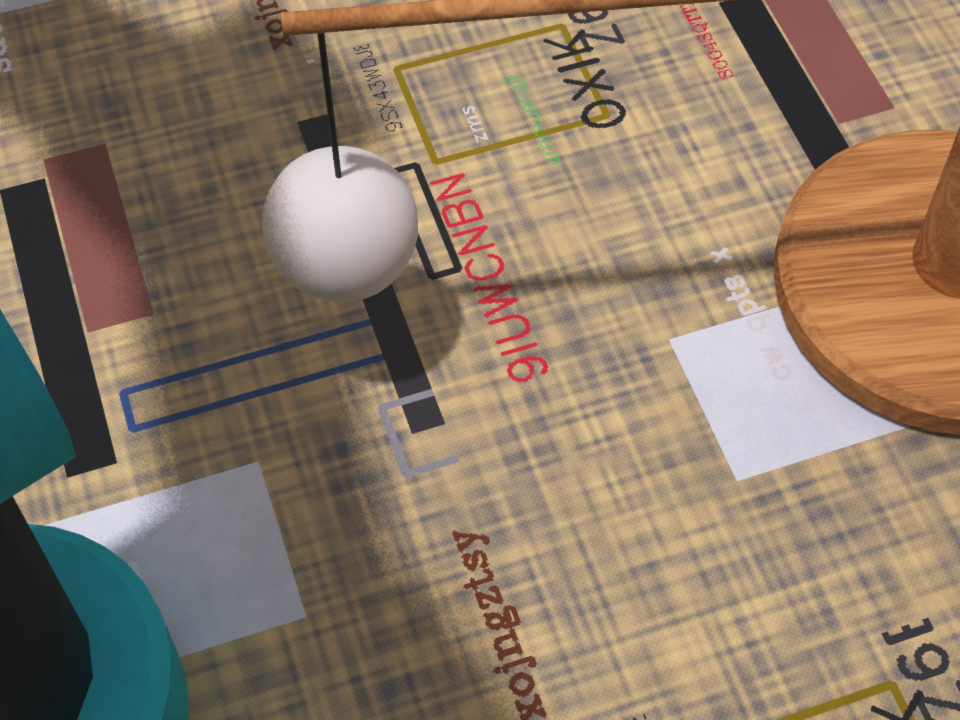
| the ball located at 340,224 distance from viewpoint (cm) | 39.2 |
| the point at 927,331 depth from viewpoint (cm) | 44.4 |
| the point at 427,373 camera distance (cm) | 45.4 |
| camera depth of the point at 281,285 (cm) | 47.0 |
